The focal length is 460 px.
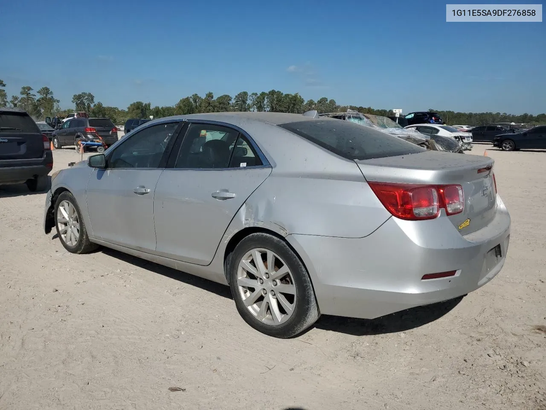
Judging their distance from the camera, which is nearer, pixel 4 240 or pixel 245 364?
pixel 245 364

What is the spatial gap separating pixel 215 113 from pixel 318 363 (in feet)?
7.62

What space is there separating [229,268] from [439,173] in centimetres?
168

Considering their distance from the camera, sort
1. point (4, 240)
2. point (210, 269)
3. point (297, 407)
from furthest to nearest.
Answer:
point (4, 240) → point (210, 269) → point (297, 407)

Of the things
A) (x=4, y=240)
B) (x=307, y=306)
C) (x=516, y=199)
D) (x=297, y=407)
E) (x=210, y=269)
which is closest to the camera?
(x=297, y=407)

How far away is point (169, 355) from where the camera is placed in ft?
10.3

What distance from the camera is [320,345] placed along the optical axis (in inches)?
128

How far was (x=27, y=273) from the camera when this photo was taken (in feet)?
15.3

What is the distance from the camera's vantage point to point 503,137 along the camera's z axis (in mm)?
25172

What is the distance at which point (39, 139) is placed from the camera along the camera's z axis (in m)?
9.02

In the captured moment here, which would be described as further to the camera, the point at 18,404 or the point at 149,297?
the point at 149,297

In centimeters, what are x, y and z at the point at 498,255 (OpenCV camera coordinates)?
(161, 36, 326)

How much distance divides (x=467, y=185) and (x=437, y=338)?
1136mm

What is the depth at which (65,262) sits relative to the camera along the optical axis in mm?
4996

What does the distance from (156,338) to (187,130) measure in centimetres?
179

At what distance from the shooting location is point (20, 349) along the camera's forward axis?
3.20m

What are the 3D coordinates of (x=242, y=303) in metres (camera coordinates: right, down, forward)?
(-0.23, 0.74, 3.46)

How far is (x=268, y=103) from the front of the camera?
58.8m

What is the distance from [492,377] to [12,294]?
13.0ft

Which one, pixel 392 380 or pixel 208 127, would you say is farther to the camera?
pixel 208 127

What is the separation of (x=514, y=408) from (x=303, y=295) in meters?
1.35

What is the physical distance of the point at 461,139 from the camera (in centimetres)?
2253

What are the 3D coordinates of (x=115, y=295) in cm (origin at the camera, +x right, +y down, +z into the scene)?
(-143, 82, 413)
